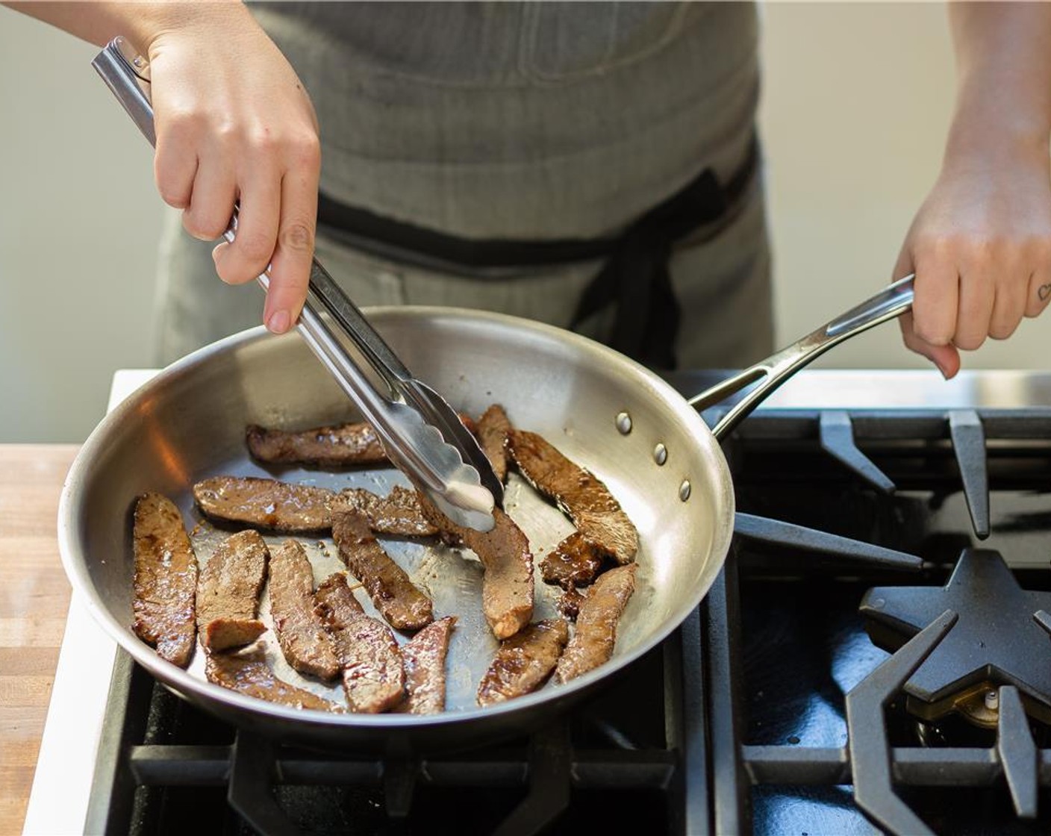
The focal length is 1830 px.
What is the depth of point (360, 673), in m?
0.802
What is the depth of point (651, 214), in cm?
113.7
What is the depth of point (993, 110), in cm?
93.7
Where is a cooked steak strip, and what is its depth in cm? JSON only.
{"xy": [322, 445], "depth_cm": 92.4}
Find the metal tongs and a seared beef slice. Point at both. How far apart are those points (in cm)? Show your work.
Metal tongs: at (402, 400), depth: about 87.4 cm
Seared beef slice: at (164, 579), depth: about 84.1 cm
Offset in the image plane: about 13.6 cm
Depth offset = 87.4 - 84.1 = 3.3 cm
Straight-line distance = sqrt(offset in the image plane^2 + depth offset^2) = sqrt(13.6^2 + 3.3^2) = 14.0 cm
